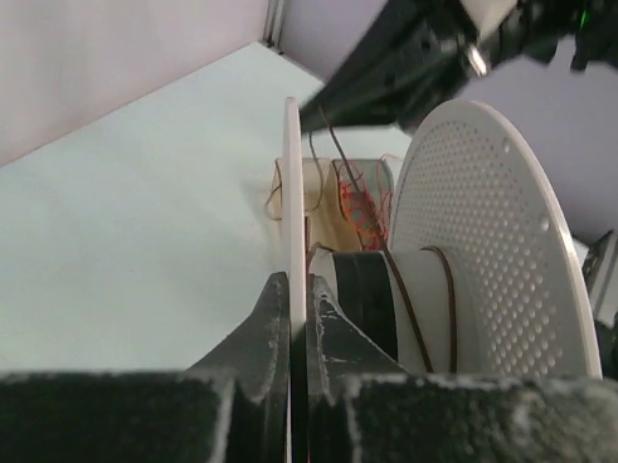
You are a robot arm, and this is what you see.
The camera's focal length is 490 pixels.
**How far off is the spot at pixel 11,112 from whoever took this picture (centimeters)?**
61.2

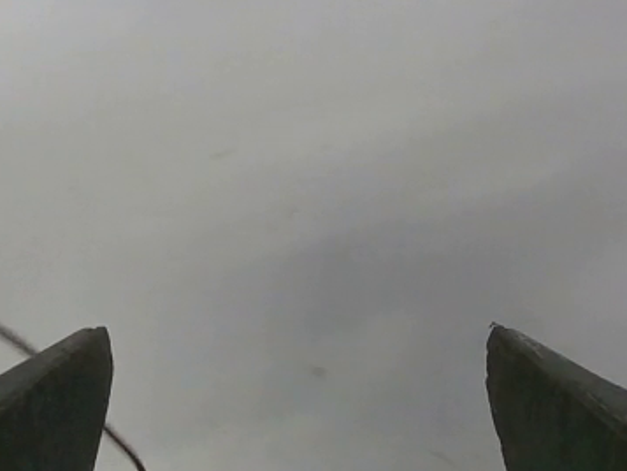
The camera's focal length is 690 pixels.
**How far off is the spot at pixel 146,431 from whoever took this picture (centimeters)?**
26.5

